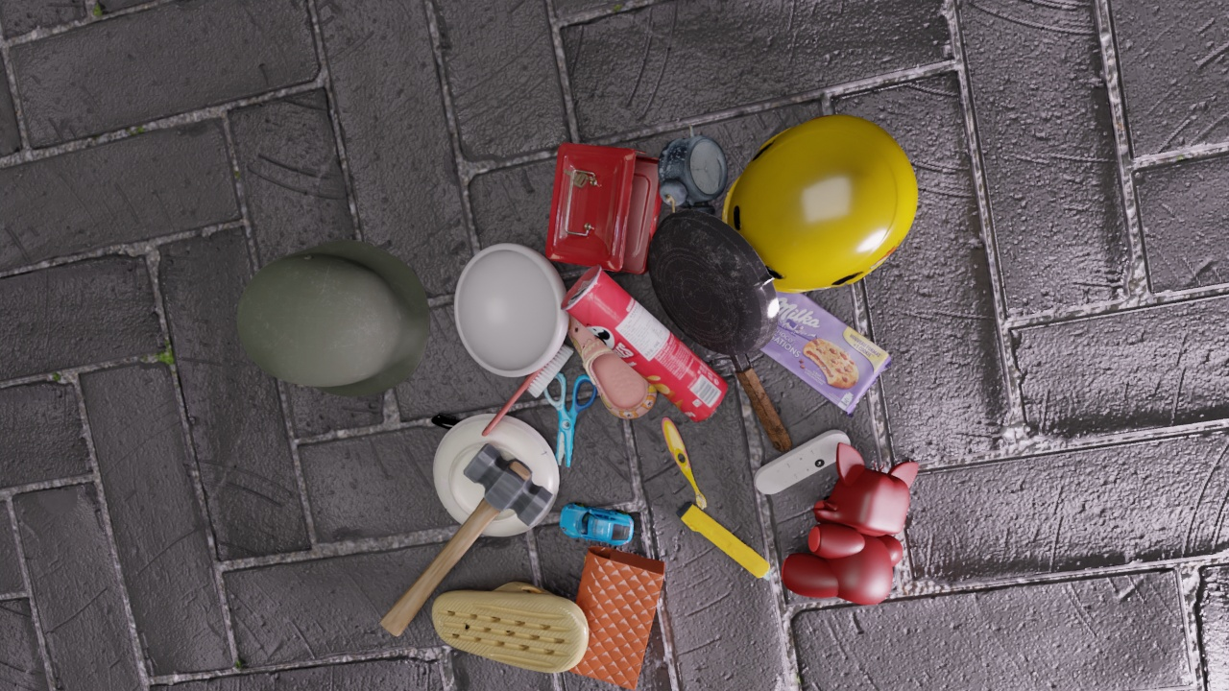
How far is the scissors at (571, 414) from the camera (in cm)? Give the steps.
Edges: (589, 378), (557, 461)
Real span parallel to the image plane ≈ 12.4 cm
Span in pixels = √((589 - 557)² + (461 - 378)²) = 89 px
Focal length ≈ 880 px
Depth = focal length × real span / span in pixels = 880 × 12.4 / 89 = 122.6 cm
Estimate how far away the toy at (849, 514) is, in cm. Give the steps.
Edges: (851, 445), (811, 597)
Real span parallel to the image plane ≈ 19.9 cm
Span in pixels = √((851 - 811)² + (597 - 445)²) = 157 px
Depth = focal length × real span / span in pixels = 880 × 19.9 / 157 = 111.5 cm
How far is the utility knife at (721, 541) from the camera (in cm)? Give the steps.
Edges: (681, 507), (767, 575)
Real span parallel to the image plane ≈ 14.9 cm
Span in pixels = √((767 - 681)² + (575 - 507)²) = 110 px
Depth = focal length × real span / span in pixels = 880 × 14.9 / 110 = 119.2 cm
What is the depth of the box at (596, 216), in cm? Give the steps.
Edges: (622, 147), (607, 270)
Real span parallel to the image plane ≈ 16.3 cm
Span in pixels = √((622 - 607)² + (270 - 147)²) = 124 px
Depth = focal length × real span / span in pixels = 880 × 16.3 / 124 = 115.7 cm
